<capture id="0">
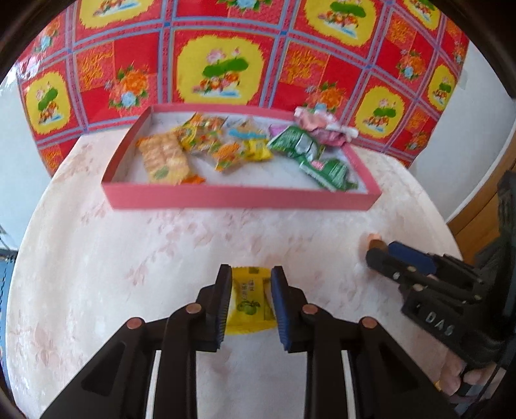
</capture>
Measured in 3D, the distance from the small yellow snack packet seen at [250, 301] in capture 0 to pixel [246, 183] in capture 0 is 4.8in.
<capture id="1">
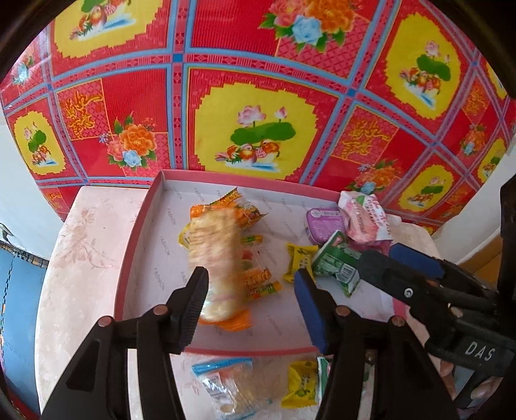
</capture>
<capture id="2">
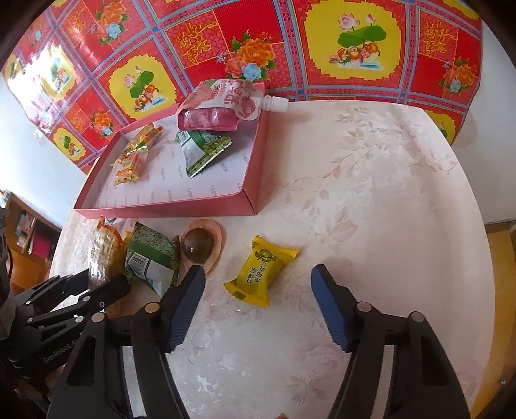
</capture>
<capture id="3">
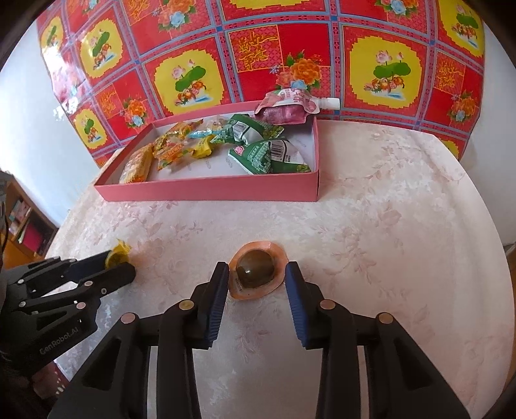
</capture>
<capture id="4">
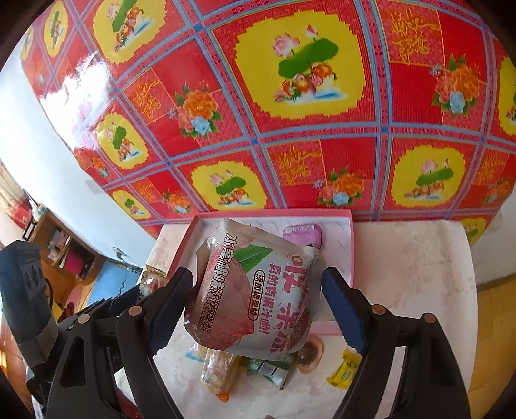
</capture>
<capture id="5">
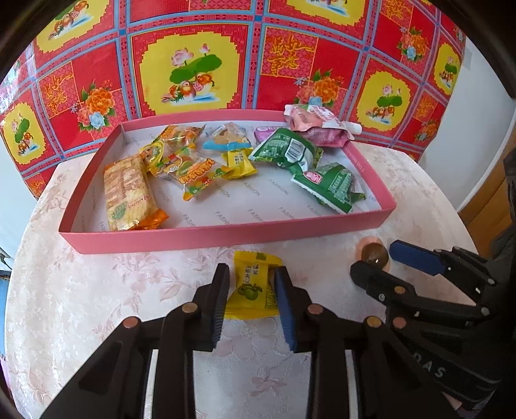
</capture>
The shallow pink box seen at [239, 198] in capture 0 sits 6.3in from the camera.
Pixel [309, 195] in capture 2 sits 5.9in from the camera.
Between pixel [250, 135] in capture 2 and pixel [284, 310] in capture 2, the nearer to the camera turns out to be pixel [284, 310] in capture 2.
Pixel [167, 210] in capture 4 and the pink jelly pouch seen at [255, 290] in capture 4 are 14.2in apart.
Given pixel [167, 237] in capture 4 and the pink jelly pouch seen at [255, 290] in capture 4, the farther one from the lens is pixel [167, 237] in capture 4.
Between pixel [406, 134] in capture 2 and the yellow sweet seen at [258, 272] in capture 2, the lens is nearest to the yellow sweet seen at [258, 272] in capture 2.
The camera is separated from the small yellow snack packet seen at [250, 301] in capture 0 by 4.2in.
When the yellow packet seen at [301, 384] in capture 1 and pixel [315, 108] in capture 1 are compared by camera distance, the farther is pixel [315, 108] in capture 1.
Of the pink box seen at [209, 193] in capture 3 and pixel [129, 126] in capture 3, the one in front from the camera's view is the pink box seen at [209, 193] in capture 3.
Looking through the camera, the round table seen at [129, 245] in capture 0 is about 5.3in away.
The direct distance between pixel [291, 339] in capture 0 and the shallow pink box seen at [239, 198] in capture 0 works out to 4.6in.
